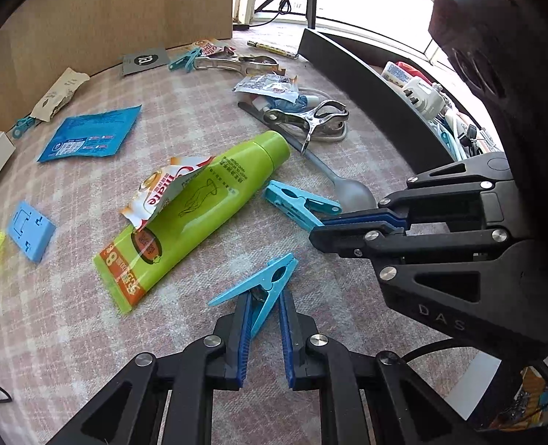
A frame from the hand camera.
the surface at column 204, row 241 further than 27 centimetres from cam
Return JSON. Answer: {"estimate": false}
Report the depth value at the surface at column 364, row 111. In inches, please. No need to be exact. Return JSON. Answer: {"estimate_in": 9}
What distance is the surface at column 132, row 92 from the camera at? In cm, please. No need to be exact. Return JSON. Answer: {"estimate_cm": 19}
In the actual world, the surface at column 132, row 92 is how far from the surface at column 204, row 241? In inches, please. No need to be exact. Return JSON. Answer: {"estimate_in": 8}
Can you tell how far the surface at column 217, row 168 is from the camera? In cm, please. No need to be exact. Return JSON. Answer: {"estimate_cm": 14}
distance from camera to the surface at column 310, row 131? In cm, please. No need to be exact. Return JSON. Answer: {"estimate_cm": 17}
